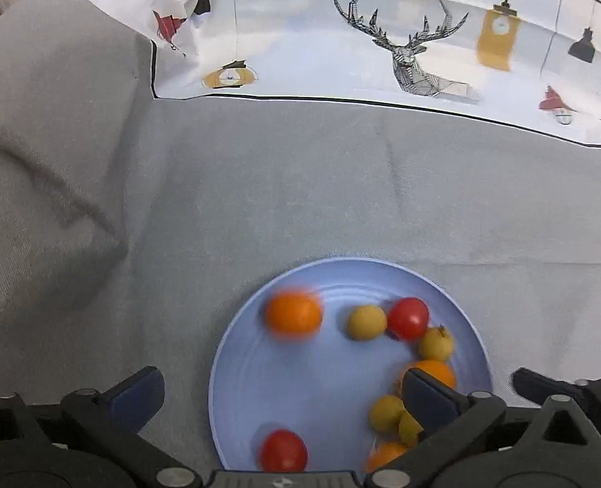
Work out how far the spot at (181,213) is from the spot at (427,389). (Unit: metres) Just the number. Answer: 0.258
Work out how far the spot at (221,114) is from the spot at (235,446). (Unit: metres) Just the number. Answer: 0.320
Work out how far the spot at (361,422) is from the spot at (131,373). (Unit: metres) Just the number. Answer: 0.169
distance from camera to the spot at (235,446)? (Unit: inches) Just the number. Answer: 8.0
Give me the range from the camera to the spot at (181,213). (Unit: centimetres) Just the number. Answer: 31.1
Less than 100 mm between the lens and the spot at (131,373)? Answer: no
